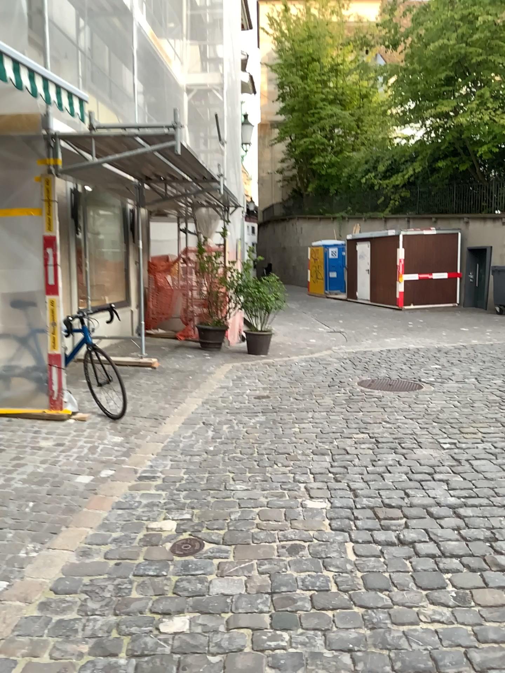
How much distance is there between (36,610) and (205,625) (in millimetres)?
718

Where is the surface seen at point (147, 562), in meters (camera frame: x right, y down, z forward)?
(-0.51, 1.09, 2.68)

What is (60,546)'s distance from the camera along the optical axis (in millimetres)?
2818

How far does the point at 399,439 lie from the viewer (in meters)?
4.44

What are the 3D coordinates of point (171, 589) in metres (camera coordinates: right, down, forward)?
(-0.36, 1.12, 2.46)

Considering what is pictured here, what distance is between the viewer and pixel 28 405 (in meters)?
4.93

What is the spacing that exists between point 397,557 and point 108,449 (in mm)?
2298

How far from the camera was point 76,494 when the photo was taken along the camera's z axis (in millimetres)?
3395

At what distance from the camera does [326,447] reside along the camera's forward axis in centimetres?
427

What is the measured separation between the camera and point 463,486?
3482 mm

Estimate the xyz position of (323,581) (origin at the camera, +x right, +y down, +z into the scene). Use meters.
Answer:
(0.31, 1.11, 2.51)

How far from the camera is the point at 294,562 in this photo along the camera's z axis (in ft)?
8.76

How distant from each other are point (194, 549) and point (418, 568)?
1.08m

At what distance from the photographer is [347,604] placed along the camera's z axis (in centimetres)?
234

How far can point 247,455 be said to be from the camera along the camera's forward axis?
411 centimetres
